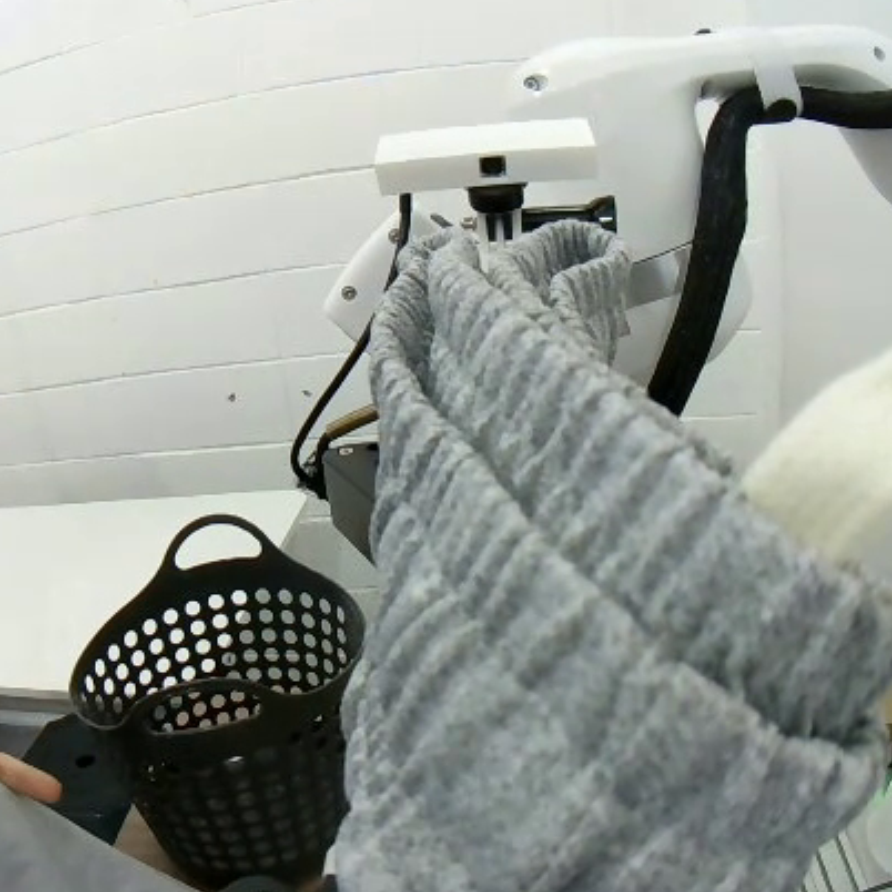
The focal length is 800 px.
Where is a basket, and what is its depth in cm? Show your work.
Pixel: (209, 684)
Opposite edges: (149, 825), (341, 589)
Size in pixels = √((341 − 149)² + (825 − 589)²) = 304 px
Actual size ≈ 26.4 cm
Depth = focal length × actual size / size in pixels = 800 × 26.4 / 304 = 69.5 cm
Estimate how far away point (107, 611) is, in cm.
107.7
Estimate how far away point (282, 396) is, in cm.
168.8
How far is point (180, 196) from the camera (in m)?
1.56
